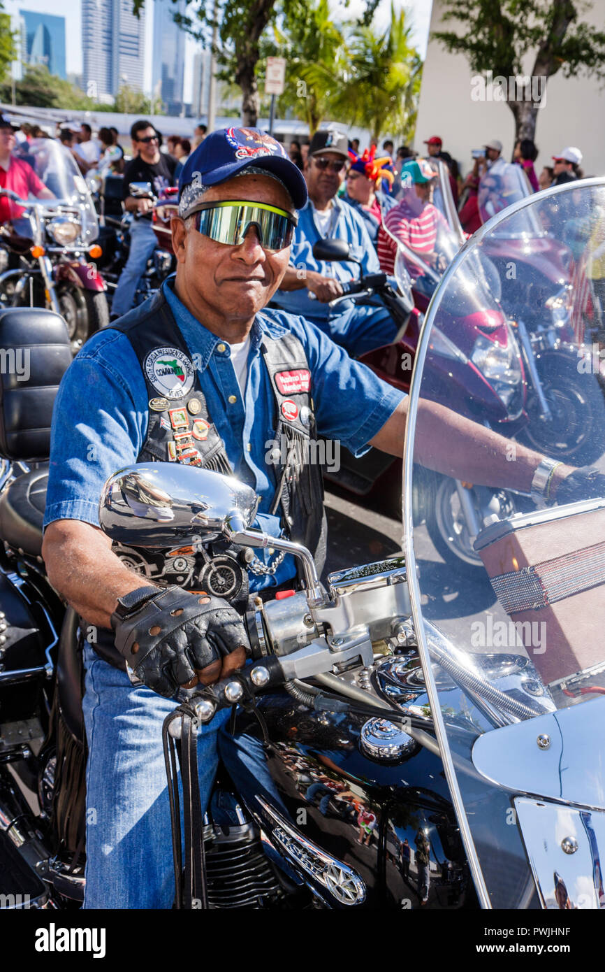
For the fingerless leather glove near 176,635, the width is 0.11 m.
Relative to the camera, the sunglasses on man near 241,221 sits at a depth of 1.71 m.
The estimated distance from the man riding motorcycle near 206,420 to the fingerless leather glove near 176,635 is 0.60 m.
